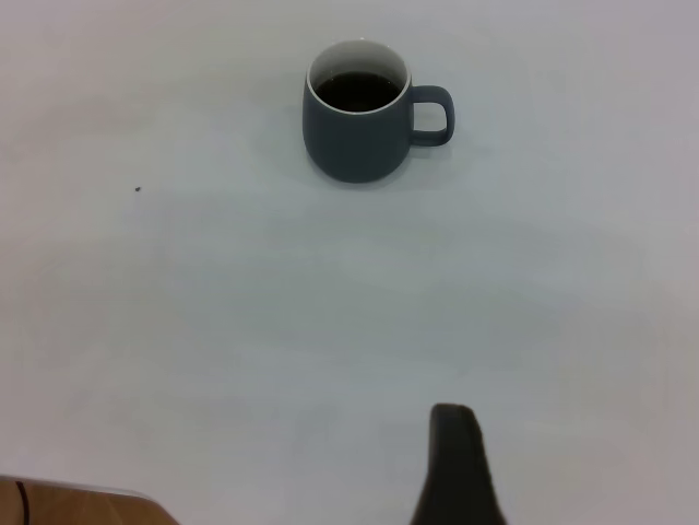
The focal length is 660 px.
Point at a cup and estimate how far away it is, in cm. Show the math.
Location: (355, 143)
Edge pixels: (335, 45), (400, 163)
Size in the image = sqrt((400 - 335)**2 + (163 - 45)**2) = 135 px
Physical size ~ 10.8 cm
Depth = focal length * physical size / size in the image = 660 * 10.8 / 135 = 52.8 cm
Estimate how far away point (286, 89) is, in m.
0.613
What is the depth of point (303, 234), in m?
0.538
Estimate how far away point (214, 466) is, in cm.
44.8
